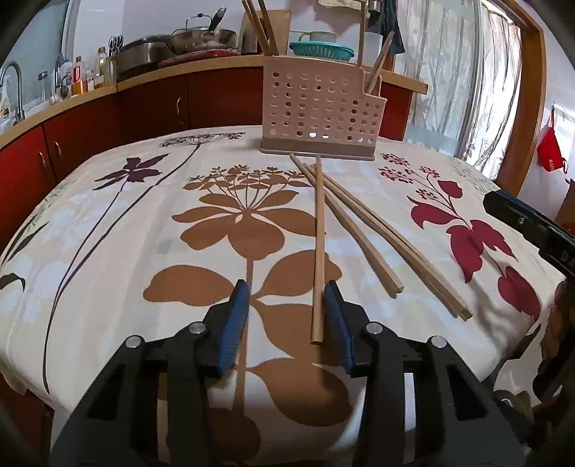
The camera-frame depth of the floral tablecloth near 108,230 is 0.159 meters.
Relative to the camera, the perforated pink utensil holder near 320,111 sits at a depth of 0.269 meters.
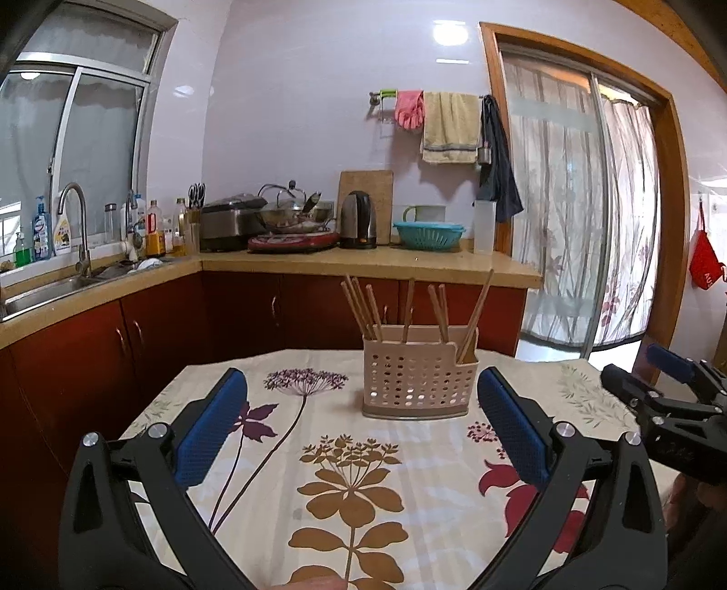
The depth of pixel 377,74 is 1.088 meters.
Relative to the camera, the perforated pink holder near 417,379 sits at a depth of 0.403 meters.
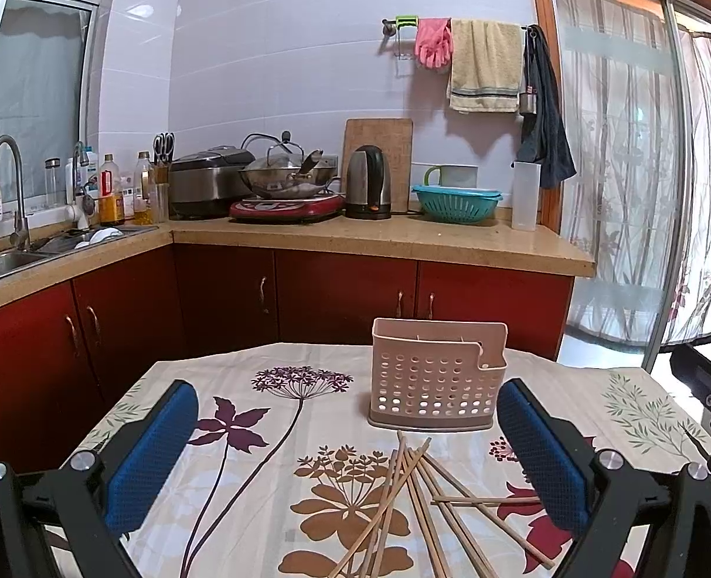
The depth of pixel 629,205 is 1.208 meters.
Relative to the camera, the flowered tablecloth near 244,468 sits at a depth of 0.395 meters.
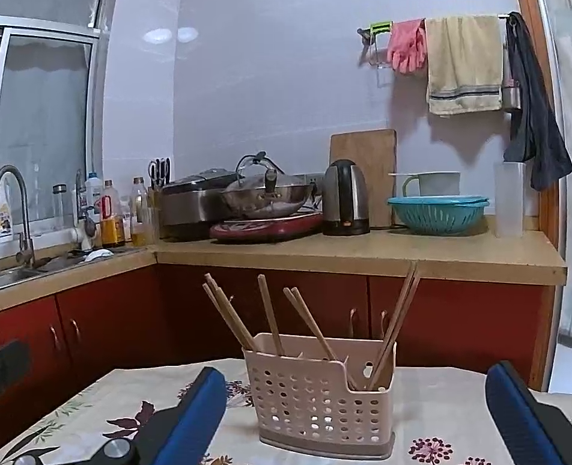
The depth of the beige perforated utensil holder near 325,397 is 0.395 meters.
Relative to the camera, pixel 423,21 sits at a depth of 1.040 meters.
